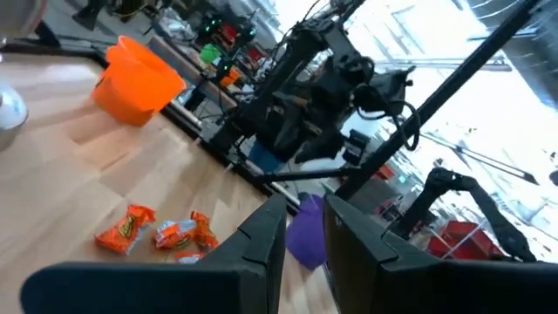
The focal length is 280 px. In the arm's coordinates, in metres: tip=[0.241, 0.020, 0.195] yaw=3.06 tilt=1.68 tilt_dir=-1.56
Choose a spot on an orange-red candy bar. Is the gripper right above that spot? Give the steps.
Orange-red candy bar: pixel (119, 239)
Where the gripper would land: below the image
Gap right in the image: about -0.071 m
Gap up in the image: about 0.169 m
Image right, in the arm's axes = (cos(yaw), sin(yaw)) = (cos(3.06), sin(3.06)) = (-0.997, 0.082)
Image up, in the arm's axes = (-sin(yaw), cos(yaw)) = (-0.082, -0.997)
Move = gap right * image right + gap up * image up = -0.071 * (-0.997, 0.082) + 0.169 * (-0.082, -0.997) = (0.057, -0.174) m
Target = tip + move = (0.241, 0.020) + (0.057, -0.174) = (0.298, -0.154) m
Distance to move = sqrt(0.057^2 + (-0.174)^2) = 0.183 m
Lined up (within 0.02 m)? 0.183 >= 0.02, so no
